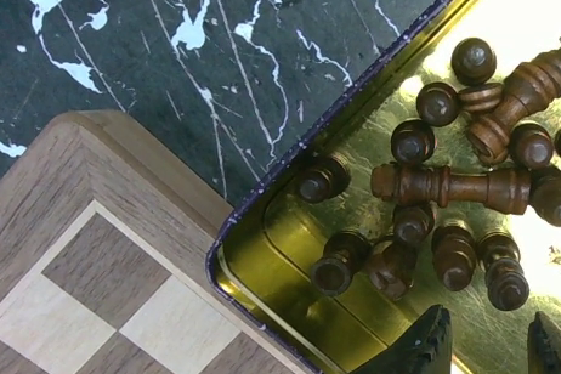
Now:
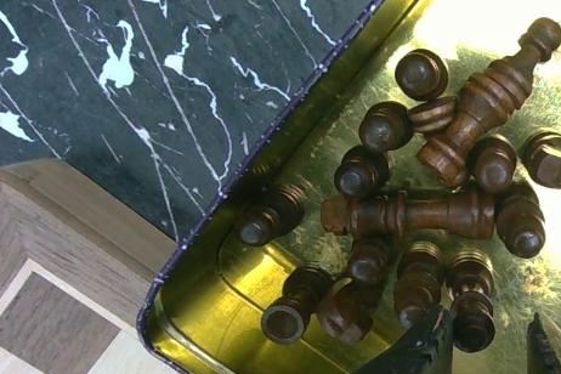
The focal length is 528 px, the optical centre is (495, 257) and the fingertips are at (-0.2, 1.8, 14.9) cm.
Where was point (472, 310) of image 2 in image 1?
[509, 272]
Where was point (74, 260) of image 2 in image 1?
[137, 204]
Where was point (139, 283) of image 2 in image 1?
[194, 230]
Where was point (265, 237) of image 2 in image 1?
[321, 194]
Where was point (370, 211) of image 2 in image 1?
[418, 180]
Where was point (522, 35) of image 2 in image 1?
out of view
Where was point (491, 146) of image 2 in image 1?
[530, 129]
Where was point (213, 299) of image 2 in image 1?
[260, 252]
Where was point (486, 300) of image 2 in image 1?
[518, 266]
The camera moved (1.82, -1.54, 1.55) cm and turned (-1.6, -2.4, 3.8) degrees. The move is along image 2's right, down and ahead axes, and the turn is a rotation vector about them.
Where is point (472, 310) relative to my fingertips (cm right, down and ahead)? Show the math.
In image 1: (509, 272)
Lens distortion: small
Without the rotation = (509, 272) rotated by (1.6, 2.4, -3.8) degrees = (532, 256)
Disparity in x = 532 − 472 = 60 px
Pixels from centre = 532 − 495 = 37 px
Depth = (focal length × move right − pixels from centre × move ahead) ÷ disparity = (528 × 1.82 − 37 × 1.55) ÷ 60 = (960.96 − 57.35) ÷ 60 = 903.61 ÷ 60 = 15.1 cm
Right of the camera = (x − centre x) × depth ÷ focal length = (472 − 495) × 15.1 ÷ 528 = -0.7 cm
Down from the camera = (y − centre y) × depth ÷ focal length = (310 − 257) × 15.1 ÷ 528 = 1.5 cm
Offset = (right, down, depth) − fingertips = (-0.7, 1.5, 15.1) − (-0.2, 1.8, 14.9) = (-0.5, -0.3, 0.2) cm
Between the fingers? yes
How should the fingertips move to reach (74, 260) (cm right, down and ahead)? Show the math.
In image 1: (137, 204)
Lens distortion: small
Without the rotation = (137, 204) rotated by (1.6, 2.4, -3.8) degrees = (164, 213)
Disparity in x = 164 − 74 = 90 px
Pixels from centre = 164 − 495 = -331 px
Depth = (focal length × move right − pixels from centre × move ahead) ÷ disparity = (528 × 1.82 − (-331) × 1.55) ÷ 90 = (960.96 − (-513.05)) ÷ 90 = 1474.01 ÷ 90 = 16.4 cm
Right of the camera ≈ -13.3 cm
Down from the camera ≈ 0.1 cm
Offset = (right, down, depth) − fingertips = (-13.3, 0.1, 16.4) − (-0.2, 1.8, 14.9) = (-13.1, -1.7, 1.5) cm
Between the fingers? no
